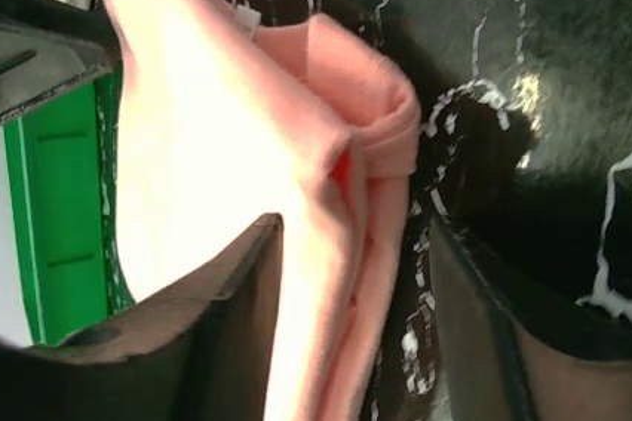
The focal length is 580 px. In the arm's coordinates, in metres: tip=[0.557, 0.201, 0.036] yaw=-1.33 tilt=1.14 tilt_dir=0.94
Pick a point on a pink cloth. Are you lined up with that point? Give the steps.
Pink cloth: at (301, 122)
Going straight down, the gripper lands at: (355, 225)
Error right in the picture ≈ -0.008 m
Error up in the picture ≈ 0.028 m
Picture right, in the arm's axes = (cos(yaw), sin(yaw)) = (cos(-1.33), sin(-1.33)) = (0.238, -0.971)
Picture up, in the arm's axes = (-sin(yaw), cos(yaw)) = (0.971, 0.238)
Move = error right × picture right + error up × picture up = -0.008 × (0.238, -0.971) + 0.028 × (0.971, 0.238) = (0.025, 0.014) m
Target = tip + move = (0.557, 0.201) + (0.025, 0.014) = (0.582, 0.215) m
Distance to move = √(0.025² + 0.014²) = 0.029 m
Lined up (within 0.02 m)? 0.029 ≥ 0.02, so no
